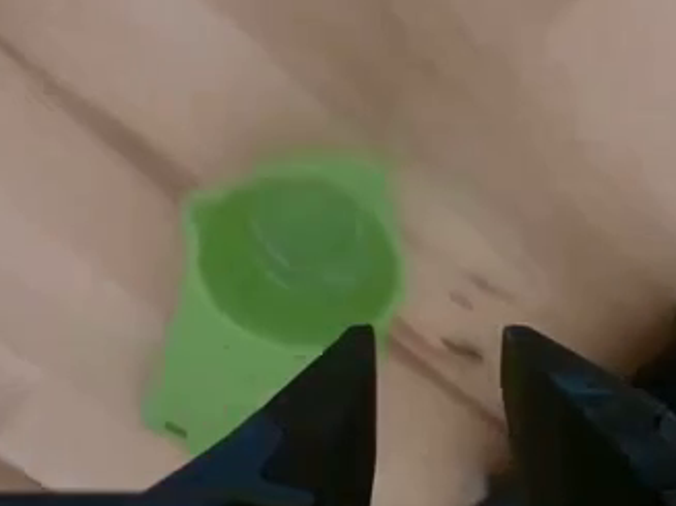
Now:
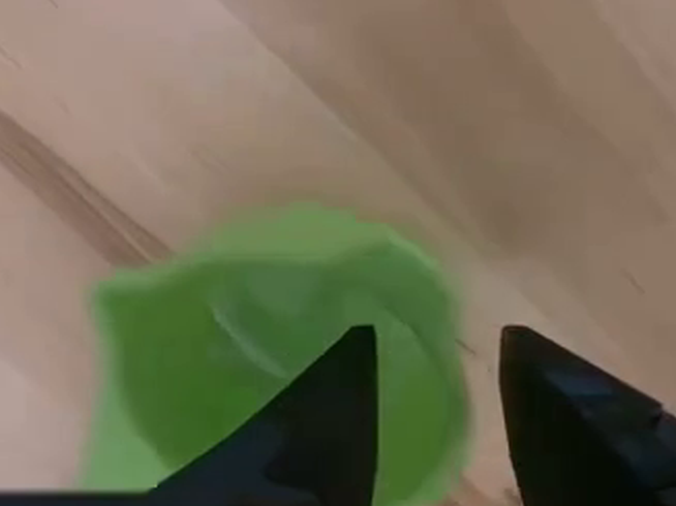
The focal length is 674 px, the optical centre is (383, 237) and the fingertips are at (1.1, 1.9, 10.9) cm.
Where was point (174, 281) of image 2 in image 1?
[223, 202]
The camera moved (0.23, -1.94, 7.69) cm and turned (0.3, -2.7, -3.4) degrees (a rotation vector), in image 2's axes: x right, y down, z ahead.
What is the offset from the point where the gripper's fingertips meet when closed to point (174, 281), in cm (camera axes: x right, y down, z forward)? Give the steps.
In image 1: (223, 202)
Lens distortion: small
With the camera's turn undone = (223, 202) rotated by (-0.3, 2.7, 3.4) degrees = (258, 197)
Disparity in x = 258 - 174 = 84 px
Pixels from centre = 258 - 383 = -125 px
Depth = (focal length * move right - pixels from centre * move ahead) / disparity = (674 * 0.23 - (-125) * 7.69) / 84 = (155.02 - (-961.25)) / 84 = 1116.27 / 84 = 13.3 cm
Right of the camera = (x - centre x) * depth / focal length = (174 - 383) * 13.3 / 674 = -4.1 cm
Down from the camera = (y - centre y) * depth / focal length = (281 - 237) * 13.3 / 674 = 0.9 cm
Offset = (right, down, depth) - fingertips = (-4.1, 0.9, 13.3) - (1.1, 1.9, 10.9) = (-5.2, -1.0, 2.4) cm
Would the fingertips close on that exact spot? no
